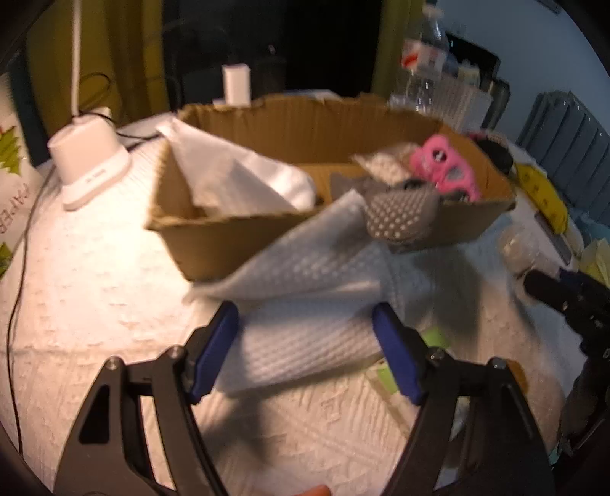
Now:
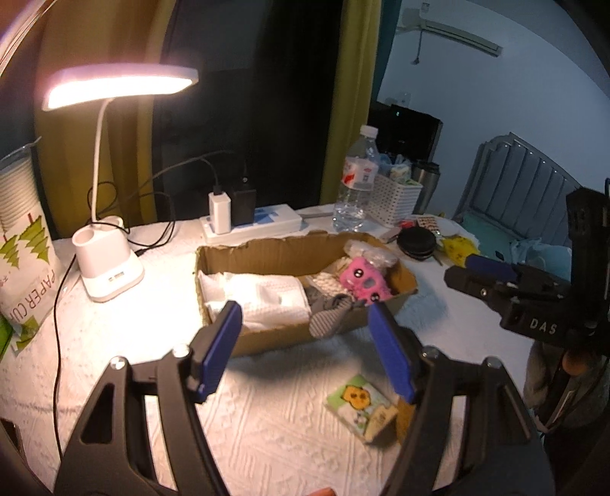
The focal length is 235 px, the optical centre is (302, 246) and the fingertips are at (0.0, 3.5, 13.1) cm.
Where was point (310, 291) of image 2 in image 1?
[360, 181]
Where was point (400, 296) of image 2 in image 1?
[494, 204]
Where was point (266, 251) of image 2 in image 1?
[294, 117]
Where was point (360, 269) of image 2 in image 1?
[441, 150]
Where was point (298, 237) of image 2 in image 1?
[343, 102]
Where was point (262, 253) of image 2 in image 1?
[288, 119]
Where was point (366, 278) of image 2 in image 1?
[450, 165]
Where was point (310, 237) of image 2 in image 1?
[361, 106]
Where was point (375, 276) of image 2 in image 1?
[463, 165]
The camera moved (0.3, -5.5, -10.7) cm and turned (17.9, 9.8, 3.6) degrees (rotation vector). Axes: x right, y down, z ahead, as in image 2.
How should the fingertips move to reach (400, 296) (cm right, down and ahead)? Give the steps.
Same point in image 1: (494, 204)
Lens distortion: too large to triangulate
Depth by eye: about 25.6 cm
Right of the camera: about 11.5 cm
Down from the camera: about 5.9 cm
From the fingertips = (right, down, depth) - fingertips = (11.5, 5.9, 25.6) - (0.0, 3.5, 13.1) = (11.5, 2.4, 12.5) cm
Between the fingers? no
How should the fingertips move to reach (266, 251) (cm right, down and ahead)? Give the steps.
Same point in image 1: (294, 117)
Lens distortion: too large to triangulate
Depth by eye: about 30.4 cm
Right of the camera = (x - centre x) * depth / focal length = (266 - 302) * 30.4 / 235 = -4.7 cm
Down from the camera = (y - centre y) * depth / focal length = (251 - 246) * 30.4 / 235 = 0.6 cm
From the fingertips = (right, down, depth) - fingertips = (-4.7, 0.6, 30.4) - (0.0, 3.5, 13.1) = (-4.7, -2.9, 17.3) cm
Between the fingers? no
